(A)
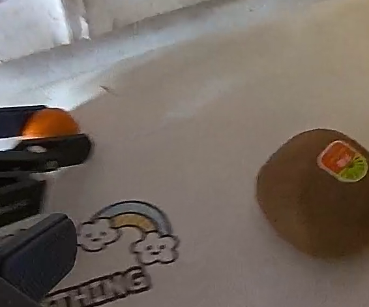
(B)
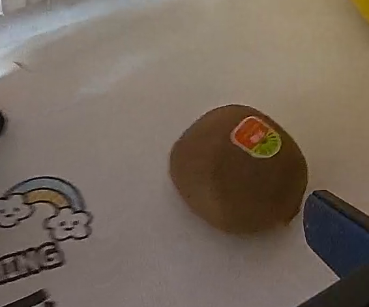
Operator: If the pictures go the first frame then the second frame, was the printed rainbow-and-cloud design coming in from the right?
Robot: yes
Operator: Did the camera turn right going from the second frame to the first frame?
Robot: no
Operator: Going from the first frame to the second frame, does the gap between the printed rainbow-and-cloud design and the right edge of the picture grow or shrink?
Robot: grow
